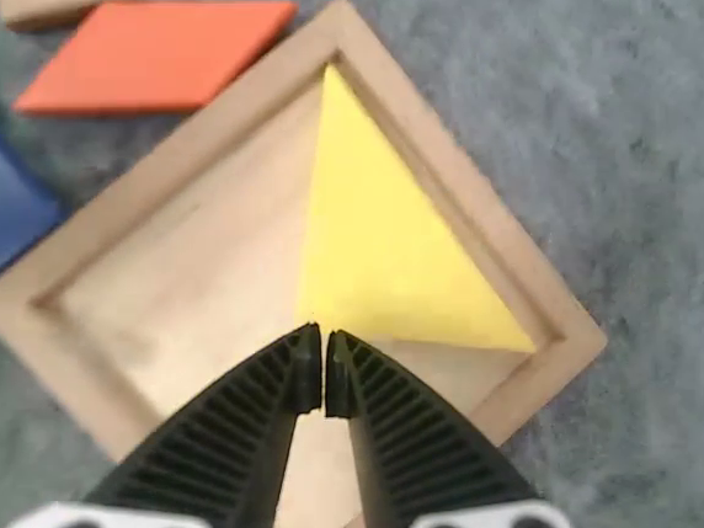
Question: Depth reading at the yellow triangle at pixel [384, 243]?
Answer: ~15.3 centimeters.

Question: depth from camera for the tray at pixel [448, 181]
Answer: ~15.2 centimeters.

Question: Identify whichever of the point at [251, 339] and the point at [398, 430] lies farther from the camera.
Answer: The point at [251, 339].

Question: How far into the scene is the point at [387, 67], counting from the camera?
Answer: ~14.8 centimeters.

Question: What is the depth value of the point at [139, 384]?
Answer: ~15.2 centimeters.

